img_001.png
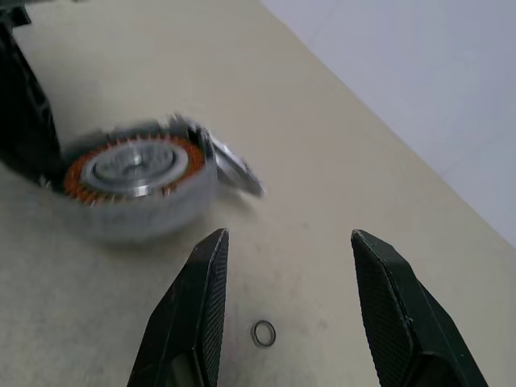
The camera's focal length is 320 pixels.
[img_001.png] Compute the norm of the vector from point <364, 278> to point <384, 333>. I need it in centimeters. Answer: Approximately 1.8 centimetres
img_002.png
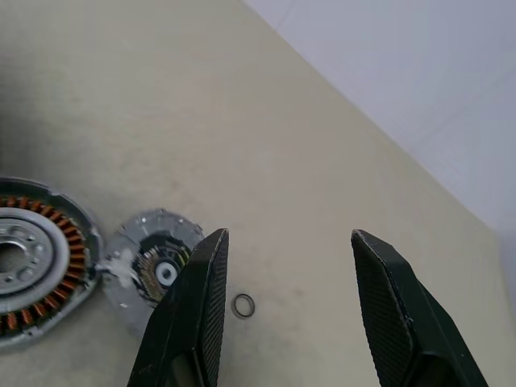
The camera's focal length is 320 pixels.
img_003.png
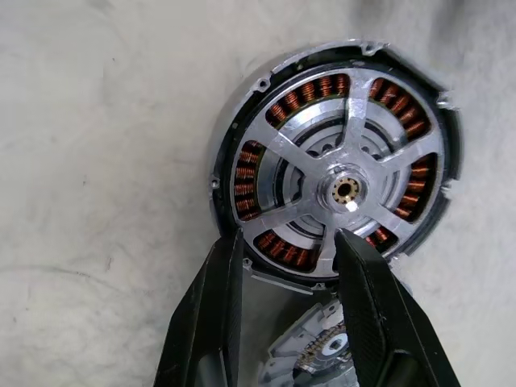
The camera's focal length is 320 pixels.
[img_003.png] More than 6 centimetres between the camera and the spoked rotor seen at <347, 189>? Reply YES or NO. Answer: YES
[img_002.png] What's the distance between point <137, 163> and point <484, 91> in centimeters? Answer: Approximately 54.4 centimetres
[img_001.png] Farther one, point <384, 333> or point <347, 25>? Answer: Point <347, 25>
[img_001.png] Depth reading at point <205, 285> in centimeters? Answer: Approximately 7.4 centimetres
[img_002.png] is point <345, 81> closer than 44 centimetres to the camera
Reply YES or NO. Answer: NO
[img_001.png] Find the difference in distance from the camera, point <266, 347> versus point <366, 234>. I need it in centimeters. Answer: Approximately 11.4 centimetres
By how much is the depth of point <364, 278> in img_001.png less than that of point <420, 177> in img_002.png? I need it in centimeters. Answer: 49.9 centimetres
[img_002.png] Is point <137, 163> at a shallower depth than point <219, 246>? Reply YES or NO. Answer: NO
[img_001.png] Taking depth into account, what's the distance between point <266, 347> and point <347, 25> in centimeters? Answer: Approximately 58.2 centimetres
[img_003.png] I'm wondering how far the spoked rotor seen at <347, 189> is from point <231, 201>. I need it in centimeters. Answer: Approximately 4.0 centimetres
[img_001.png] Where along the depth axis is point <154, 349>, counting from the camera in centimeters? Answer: Approximately 6.1 centimetres
